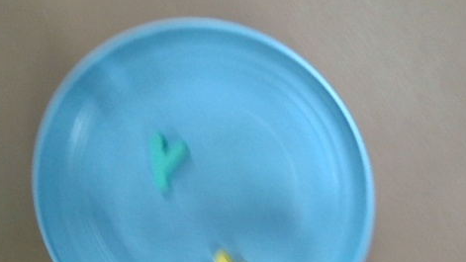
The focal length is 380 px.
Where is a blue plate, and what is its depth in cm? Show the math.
Pixel: (271, 188)
Endpoints: (33, 177), (371, 175)
Apparent size = √((371 - 33)² + (177 - 175)²) = 338 px
Actual size ≈ 19.5 cm
Distance from the camera = focal length · actual size / apparent size = 380 · 19.5 / 338 = 21.9 cm
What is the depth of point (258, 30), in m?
0.219
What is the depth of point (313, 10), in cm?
21.3
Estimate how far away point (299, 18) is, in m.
0.215
